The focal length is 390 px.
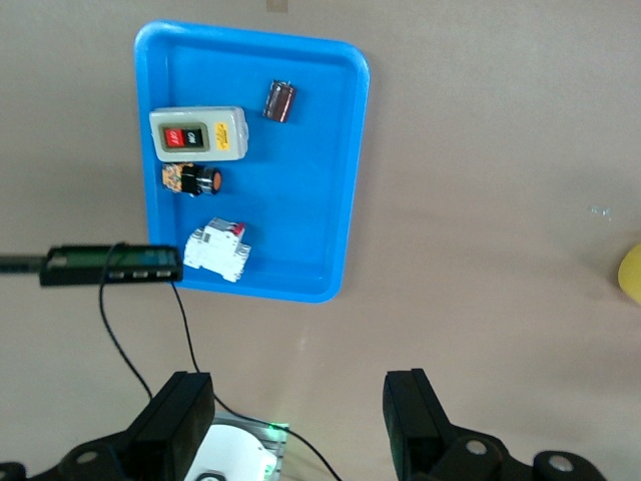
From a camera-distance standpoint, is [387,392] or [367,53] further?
[367,53]

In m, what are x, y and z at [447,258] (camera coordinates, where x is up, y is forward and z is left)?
(-0.018, 0.541, -0.172)

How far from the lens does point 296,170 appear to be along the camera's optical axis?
0.501m

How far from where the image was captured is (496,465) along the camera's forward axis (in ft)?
0.303

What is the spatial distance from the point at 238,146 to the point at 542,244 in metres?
0.419

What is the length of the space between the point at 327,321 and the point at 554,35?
460 mm

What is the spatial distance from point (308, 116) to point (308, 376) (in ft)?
1.344

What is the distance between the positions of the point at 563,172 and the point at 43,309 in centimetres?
78.2

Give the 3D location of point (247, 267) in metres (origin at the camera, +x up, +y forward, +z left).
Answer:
(-0.032, 0.561, 0.109)

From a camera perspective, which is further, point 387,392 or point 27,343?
point 27,343

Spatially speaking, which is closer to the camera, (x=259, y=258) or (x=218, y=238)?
(x=218, y=238)

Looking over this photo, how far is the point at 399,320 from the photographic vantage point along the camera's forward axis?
1.926ft

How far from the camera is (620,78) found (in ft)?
1.438

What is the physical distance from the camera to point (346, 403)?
2.174 feet

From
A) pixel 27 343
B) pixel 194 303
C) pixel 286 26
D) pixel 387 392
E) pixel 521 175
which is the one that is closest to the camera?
pixel 387 392

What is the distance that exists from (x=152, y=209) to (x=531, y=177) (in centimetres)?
48.7

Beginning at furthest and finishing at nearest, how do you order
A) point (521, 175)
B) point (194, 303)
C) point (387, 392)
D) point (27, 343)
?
point (27, 343) → point (194, 303) → point (521, 175) → point (387, 392)

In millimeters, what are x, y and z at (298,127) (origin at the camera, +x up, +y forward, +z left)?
(144, 478, 30)

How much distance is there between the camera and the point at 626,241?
0.518 meters

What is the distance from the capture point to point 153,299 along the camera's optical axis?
23.35 inches

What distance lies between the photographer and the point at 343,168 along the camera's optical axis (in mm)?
480

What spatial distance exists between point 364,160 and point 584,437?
0.623m

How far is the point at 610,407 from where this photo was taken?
2.093 feet
